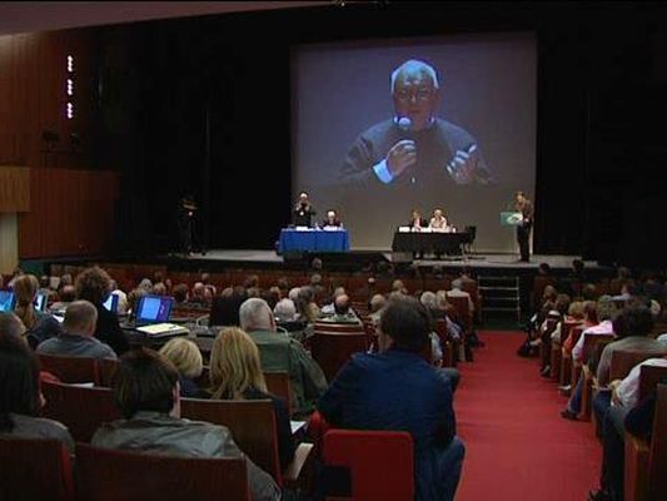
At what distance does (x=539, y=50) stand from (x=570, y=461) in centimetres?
1372

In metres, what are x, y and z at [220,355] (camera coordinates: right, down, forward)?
(-0.51, 0.48, 3.64)

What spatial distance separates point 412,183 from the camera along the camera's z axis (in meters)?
18.4

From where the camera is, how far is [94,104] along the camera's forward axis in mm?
17899

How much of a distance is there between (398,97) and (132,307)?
11.7 m

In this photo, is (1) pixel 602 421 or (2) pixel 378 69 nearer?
(1) pixel 602 421

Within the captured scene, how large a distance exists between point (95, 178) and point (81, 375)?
1399cm

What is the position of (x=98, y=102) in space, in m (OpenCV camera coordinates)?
(-5.25, -3.31, 17.79)

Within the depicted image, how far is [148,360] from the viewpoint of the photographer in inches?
112

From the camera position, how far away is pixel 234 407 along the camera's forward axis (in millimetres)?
3296

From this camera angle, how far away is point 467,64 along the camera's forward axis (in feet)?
59.1

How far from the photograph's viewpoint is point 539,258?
17342 mm

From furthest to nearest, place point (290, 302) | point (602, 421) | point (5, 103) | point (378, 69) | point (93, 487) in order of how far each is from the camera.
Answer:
point (378, 69) > point (5, 103) > point (290, 302) > point (602, 421) > point (93, 487)

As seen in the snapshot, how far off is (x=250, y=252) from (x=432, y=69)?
19.8 ft

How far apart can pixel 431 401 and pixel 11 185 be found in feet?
44.7

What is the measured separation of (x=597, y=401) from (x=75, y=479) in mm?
3688

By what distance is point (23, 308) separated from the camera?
633 cm

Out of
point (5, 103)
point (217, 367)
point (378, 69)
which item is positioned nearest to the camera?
point (217, 367)

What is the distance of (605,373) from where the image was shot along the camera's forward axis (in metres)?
5.54

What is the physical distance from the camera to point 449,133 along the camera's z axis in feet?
59.2

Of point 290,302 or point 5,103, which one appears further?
point 5,103

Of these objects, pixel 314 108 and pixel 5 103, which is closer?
pixel 5 103

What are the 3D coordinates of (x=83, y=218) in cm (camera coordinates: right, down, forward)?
(-545, -70, 1737)
